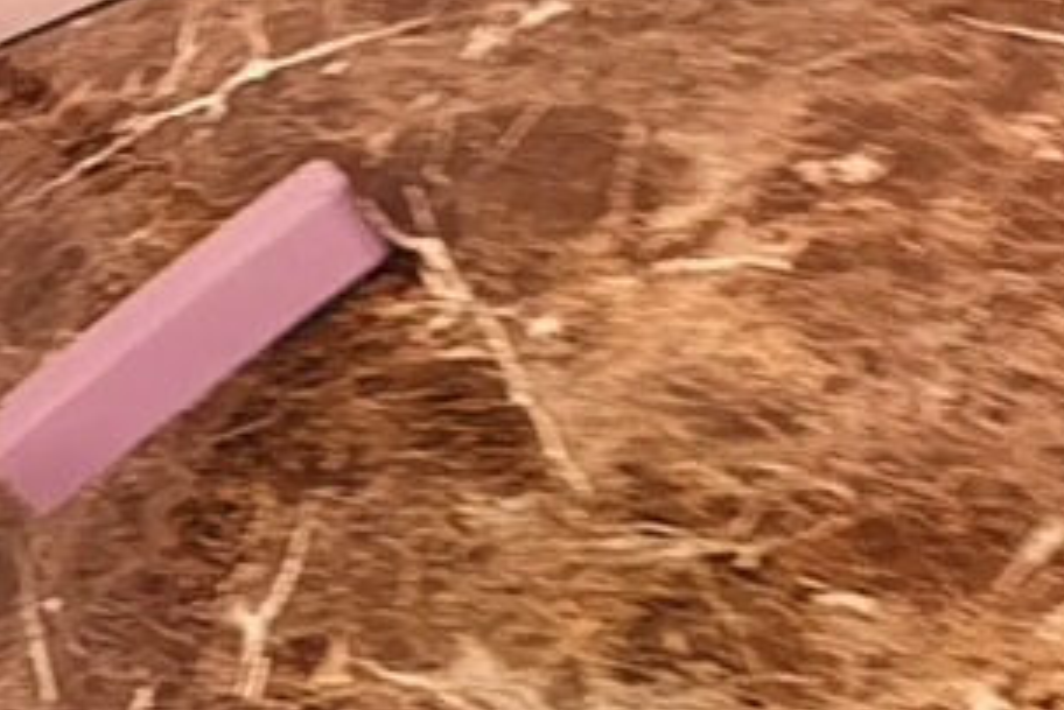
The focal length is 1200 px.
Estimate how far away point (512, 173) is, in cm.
40.5
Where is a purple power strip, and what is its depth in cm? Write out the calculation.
Position in the image: (295, 246)
Edge pixels: (141, 290), (213, 385)
Span in pixels = √((213 - 141)² + (385 - 290)²) = 119 px
Real span ≈ 4.3 cm
Depth = focal length × real span / span in pixels = 1200 × 4.3 / 119 = 43.4 cm
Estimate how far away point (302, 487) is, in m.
0.406
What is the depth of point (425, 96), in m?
0.445
